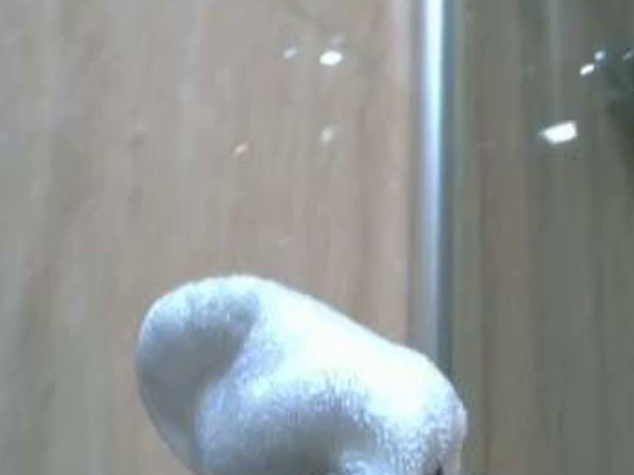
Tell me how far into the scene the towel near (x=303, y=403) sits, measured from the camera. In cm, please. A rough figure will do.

approximately 19 cm

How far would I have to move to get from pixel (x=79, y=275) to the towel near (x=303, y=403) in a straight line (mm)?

approximately 303 mm

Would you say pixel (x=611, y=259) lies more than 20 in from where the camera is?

yes

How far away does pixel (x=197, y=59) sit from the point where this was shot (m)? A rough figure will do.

approximately 0.53 m

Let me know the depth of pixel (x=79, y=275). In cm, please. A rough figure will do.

approximately 44 cm

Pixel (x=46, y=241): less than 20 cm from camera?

no

